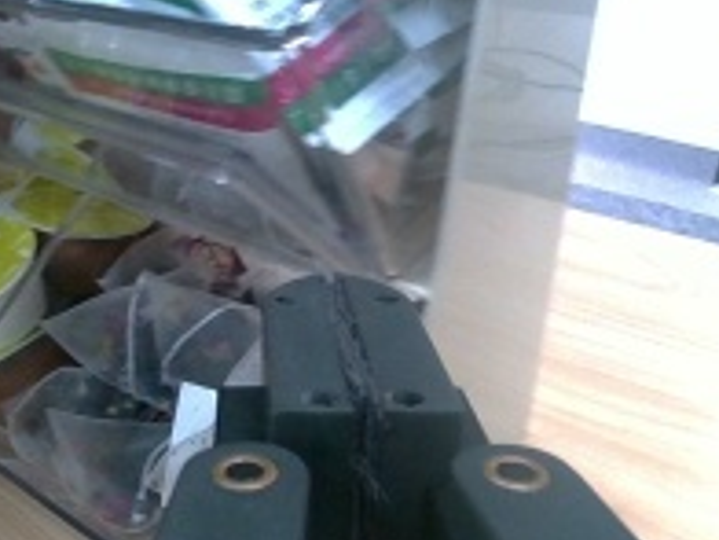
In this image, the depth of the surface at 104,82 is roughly 175 mm.
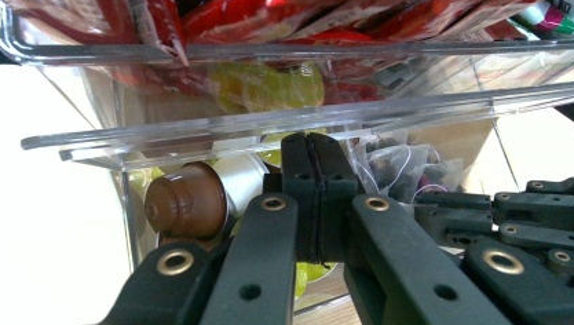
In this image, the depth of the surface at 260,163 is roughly 186 mm.
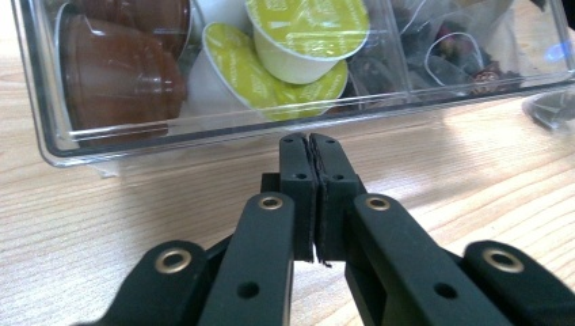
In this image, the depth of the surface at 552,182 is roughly 237 mm.
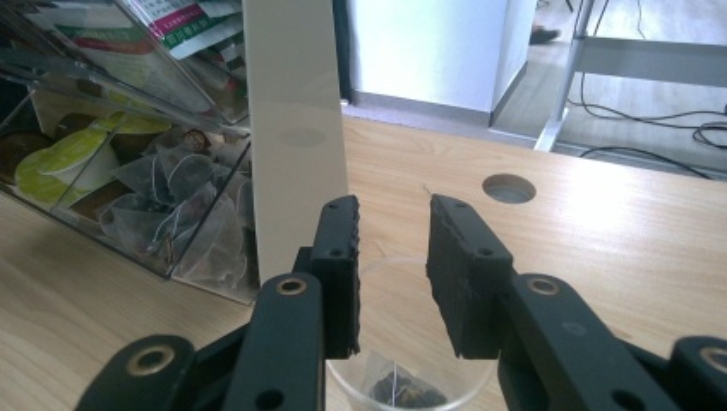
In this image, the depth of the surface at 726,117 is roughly 1625 mm.
